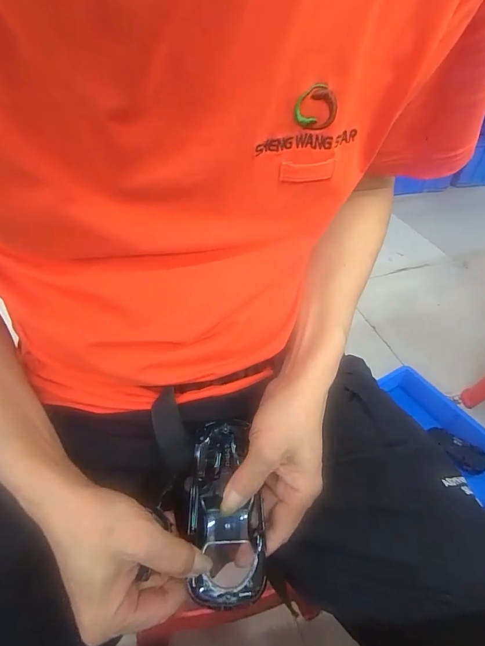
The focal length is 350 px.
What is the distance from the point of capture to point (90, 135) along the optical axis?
0.579 ft

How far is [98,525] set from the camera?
0.23 meters

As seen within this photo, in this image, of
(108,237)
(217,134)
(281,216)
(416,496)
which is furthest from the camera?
(416,496)

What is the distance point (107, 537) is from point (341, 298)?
26.6 centimetres

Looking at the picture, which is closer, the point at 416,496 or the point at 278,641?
the point at 416,496

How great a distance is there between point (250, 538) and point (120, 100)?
319mm

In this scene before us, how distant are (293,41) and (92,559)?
324mm

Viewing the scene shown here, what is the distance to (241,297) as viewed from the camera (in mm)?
276

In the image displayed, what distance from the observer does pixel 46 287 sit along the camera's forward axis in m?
0.25

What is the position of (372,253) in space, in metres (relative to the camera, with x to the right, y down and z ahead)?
(0.134, -0.072, 0.357)

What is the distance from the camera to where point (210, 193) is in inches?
8.93

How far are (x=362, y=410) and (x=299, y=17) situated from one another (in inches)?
11.63

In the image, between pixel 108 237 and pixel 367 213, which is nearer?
pixel 108 237

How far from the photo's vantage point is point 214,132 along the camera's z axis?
19.7cm

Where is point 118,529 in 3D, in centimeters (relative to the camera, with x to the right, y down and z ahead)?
(-8.4, 14.1, 23.7)

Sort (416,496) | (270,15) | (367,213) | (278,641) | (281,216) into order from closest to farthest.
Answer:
(270,15)
(281,216)
(416,496)
(367,213)
(278,641)

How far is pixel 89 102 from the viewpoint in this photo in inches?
6.44

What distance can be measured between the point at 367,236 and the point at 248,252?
6.16 inches

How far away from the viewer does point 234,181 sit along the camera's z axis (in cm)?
22.5

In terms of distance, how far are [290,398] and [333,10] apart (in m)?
0.24

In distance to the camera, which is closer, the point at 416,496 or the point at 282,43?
the point at 282,43

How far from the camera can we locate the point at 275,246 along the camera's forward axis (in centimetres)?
26.7

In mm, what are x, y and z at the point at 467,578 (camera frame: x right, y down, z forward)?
(160, 182, 248)
